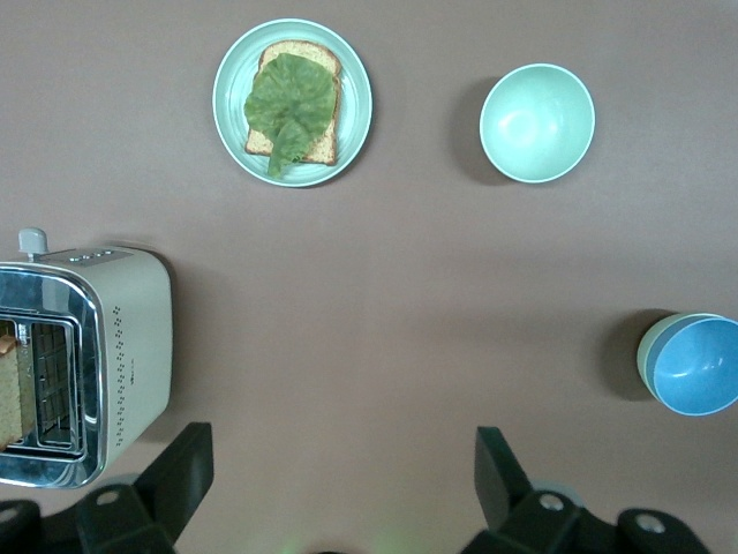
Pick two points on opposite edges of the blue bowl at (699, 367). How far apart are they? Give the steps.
True size ≈ 13.1 cm
Edge pixels: (687, 314), (687, 416)
Size in the image = 416 − 314 = 102 px
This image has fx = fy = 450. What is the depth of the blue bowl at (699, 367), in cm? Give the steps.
Distance = focal length × true size / size in the image = 450 × 13.1 / 102 = 57.8 cm
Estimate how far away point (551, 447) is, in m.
0.659
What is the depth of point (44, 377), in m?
0.481
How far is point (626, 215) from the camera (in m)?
0.594
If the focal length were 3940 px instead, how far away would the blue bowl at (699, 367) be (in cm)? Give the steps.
Distance = focal length × true size / size in the image = 3940 × 13.1 / 102 = 506.0 cm
